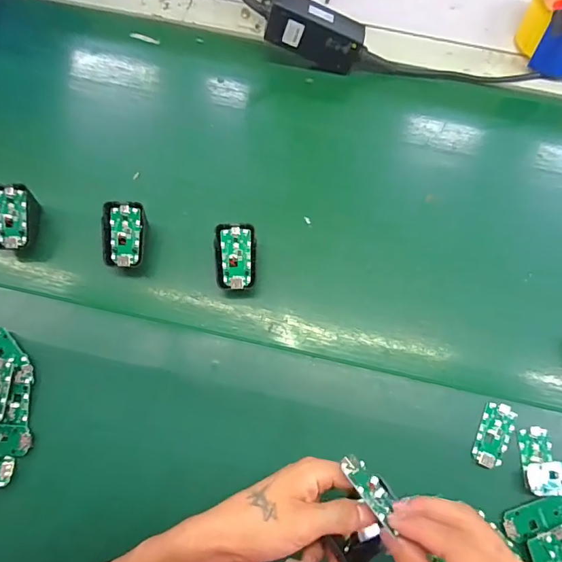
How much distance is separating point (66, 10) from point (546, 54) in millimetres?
667

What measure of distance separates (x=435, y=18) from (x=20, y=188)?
0.573m

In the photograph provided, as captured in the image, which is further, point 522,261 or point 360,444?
point 522,261

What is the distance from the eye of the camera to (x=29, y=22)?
2.170 ft

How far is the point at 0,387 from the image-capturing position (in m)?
0.408

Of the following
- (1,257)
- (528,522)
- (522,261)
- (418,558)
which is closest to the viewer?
(418,558)

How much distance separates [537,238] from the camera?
53.1 cm

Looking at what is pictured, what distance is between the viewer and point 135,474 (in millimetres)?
394

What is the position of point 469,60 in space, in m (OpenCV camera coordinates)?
(0.249, -0.281, 0.567)

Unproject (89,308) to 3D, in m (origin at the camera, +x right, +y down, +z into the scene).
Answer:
(-0.206, 0.036, 0.451)

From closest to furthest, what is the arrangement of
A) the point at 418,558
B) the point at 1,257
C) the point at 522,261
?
the point at 418,558
the point at 1,257
the point at 522,261

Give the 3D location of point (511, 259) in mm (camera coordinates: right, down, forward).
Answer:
(313, -22, 550)

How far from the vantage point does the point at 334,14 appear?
20.41 inches

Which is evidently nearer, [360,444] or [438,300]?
[360,444]

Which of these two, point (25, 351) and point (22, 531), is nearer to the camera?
point (22, 531)

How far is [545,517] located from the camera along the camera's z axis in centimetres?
36.0

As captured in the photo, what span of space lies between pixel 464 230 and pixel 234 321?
34.1cm

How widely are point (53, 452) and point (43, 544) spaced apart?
0.279 ft

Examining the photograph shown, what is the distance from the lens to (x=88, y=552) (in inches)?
14.54

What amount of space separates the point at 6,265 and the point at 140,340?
0.179 metres

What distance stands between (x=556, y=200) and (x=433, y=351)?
0.262 metres

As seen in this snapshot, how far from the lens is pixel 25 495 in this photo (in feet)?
1.240

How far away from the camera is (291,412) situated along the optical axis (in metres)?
0.414
